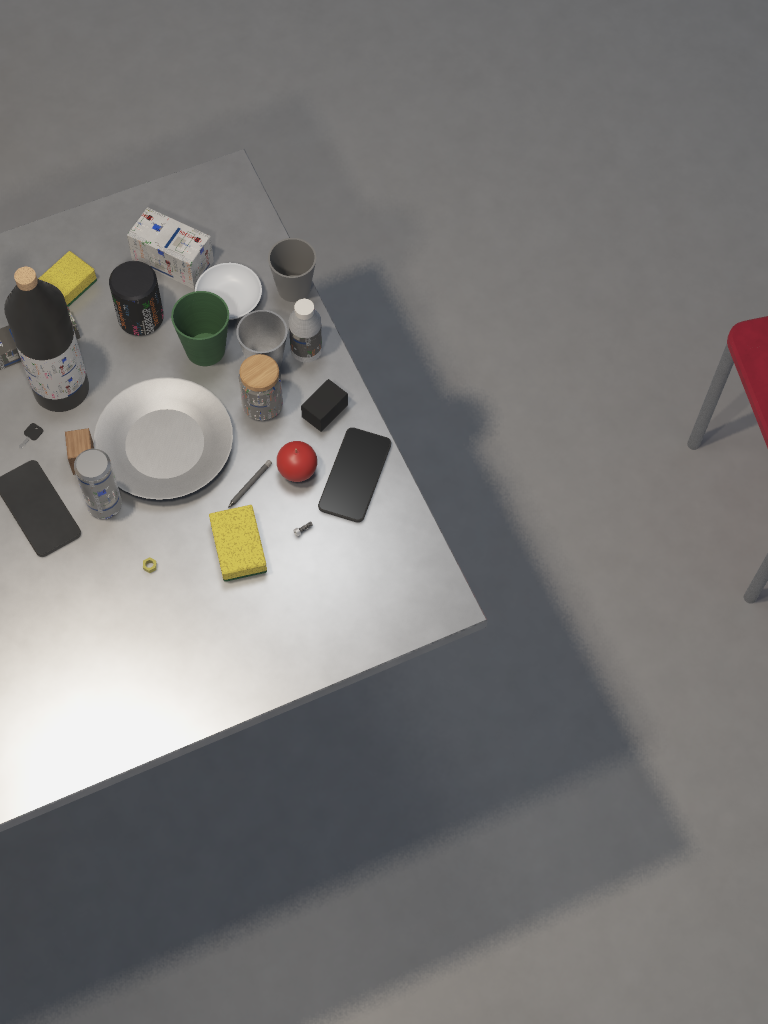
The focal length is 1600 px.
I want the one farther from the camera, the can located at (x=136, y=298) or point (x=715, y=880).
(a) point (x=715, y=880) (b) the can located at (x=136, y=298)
(a)
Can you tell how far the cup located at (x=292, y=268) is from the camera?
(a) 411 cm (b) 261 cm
(b)
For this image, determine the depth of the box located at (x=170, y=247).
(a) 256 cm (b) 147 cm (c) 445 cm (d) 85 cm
(a)
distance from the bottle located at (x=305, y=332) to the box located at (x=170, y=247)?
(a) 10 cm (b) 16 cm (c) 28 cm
(c)
